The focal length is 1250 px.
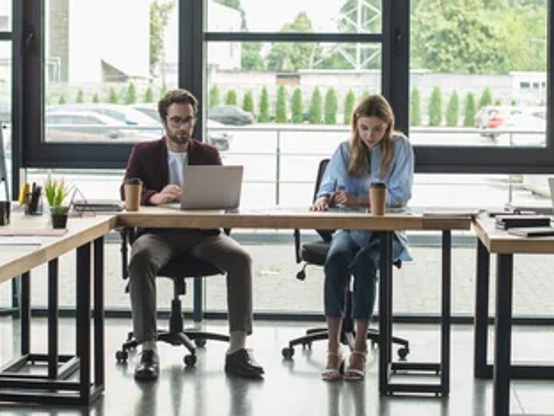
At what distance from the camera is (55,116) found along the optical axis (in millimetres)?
6779

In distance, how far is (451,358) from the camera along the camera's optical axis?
5798mm

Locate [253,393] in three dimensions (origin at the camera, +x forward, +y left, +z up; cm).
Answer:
(511, 10, -76)

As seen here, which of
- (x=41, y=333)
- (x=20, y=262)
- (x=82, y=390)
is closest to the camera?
(x=20, y=262)

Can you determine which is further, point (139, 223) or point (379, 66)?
point (379, 66)

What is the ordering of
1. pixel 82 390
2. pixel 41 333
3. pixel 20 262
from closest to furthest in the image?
1. pixel 20 262
2. pixel 82 390
3. pixel 41 333

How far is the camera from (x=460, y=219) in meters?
4.93

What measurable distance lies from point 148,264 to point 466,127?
206 centimetres

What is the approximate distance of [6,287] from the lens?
276 inches

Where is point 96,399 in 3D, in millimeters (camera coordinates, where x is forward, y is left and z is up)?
(4997, 717, -759)

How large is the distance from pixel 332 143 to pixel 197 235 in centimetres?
130

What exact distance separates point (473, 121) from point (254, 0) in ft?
4.36

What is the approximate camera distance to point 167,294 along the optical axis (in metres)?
6.78

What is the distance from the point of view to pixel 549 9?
6511 millimetres

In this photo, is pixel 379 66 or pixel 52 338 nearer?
pixel 52 338

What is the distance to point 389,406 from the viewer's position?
492cm

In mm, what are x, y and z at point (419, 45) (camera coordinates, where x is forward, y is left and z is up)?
(6569, -756, 860)

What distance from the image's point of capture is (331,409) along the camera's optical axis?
4867mm

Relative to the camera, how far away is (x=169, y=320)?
19.8ft

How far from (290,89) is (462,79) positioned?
92 cm

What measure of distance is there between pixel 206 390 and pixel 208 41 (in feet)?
7.27

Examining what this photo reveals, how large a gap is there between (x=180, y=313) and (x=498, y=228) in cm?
170
